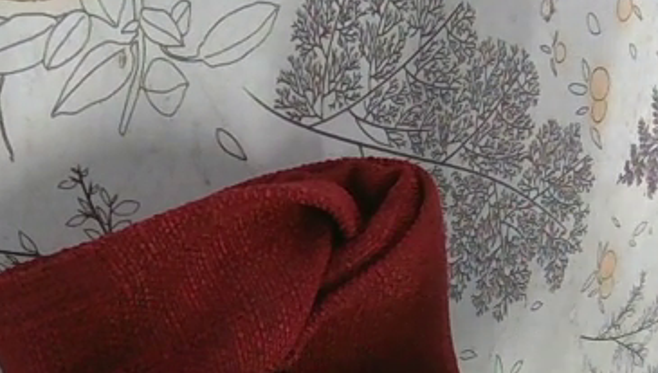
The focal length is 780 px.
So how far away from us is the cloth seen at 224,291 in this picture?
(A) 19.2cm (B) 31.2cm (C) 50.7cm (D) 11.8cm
(D) 11.8cm
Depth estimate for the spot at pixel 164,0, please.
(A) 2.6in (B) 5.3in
(B) 5.3in
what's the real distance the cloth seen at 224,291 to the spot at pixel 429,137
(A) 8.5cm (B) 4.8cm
(A) 8.5cm
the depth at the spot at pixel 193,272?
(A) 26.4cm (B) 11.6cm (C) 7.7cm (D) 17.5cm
(B) 11.6cm
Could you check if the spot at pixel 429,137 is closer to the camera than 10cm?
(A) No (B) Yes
(A) No
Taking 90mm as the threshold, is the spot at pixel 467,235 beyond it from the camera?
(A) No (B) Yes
(B) Yes
